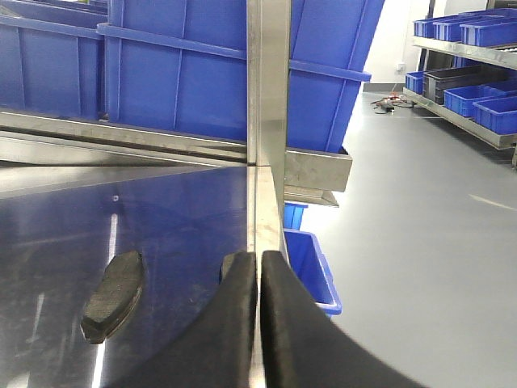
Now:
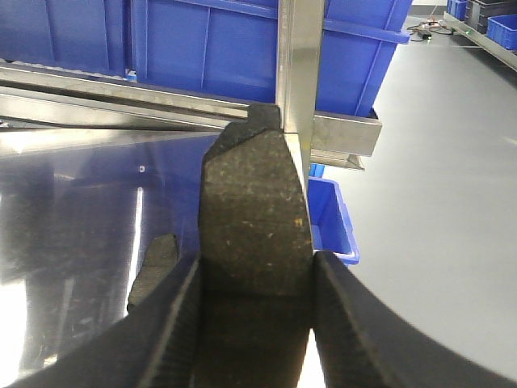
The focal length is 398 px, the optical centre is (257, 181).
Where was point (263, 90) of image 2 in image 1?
[235, 130]
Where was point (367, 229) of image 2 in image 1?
[348, 288]
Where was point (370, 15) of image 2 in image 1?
[333, 56]
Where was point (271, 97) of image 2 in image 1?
[243, 136]
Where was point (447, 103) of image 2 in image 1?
[414, 166]
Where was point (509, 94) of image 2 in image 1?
[471, 157]
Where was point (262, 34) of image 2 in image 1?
[233, 74]
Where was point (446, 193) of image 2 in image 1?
[423, 250]
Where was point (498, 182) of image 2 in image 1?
[472, 237]
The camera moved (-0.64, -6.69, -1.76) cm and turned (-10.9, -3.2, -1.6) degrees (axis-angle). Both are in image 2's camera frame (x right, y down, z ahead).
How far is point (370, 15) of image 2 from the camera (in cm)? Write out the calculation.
Same point in image 1: (333, 56)
Lens distortion: small
With the camera's turn undone = (333, 56) rotated by (10.9, 3.2, 1.6) degrees = (369, -33)
Shift in y = -33 − 15 = -48 px
Pixels from centre = -33 − 181 = -214 px
Depth = (focal length × move down − pixels from centre × move ahead) / shift = (398 × (-6.69) − (-214) × (-1.76)) / (-48) = (-2662.62 − 376.64) / (-48) = -3039.26 / (-48) = 63.3 cm
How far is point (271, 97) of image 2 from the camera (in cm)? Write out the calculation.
Same point in image 1: (243, 136)
Lens distortion: small
With the camera's turn undone = (243, 136) rotated by (10.9, 3.2, 1.6) degrees = (268, 57)
Shift in y = 57 − 97 = -40 px
Pixels from centre = 57 − 181 = -124 px
Depth = (focal length × move down − pixels from centre × move ahead) / shift = (398 × (-6.69) − (-124) × (-1.76)) / (-40) = (-2662.62 − 218.24) / (-40) = -2880.86 / (-40) = 72.0 cm
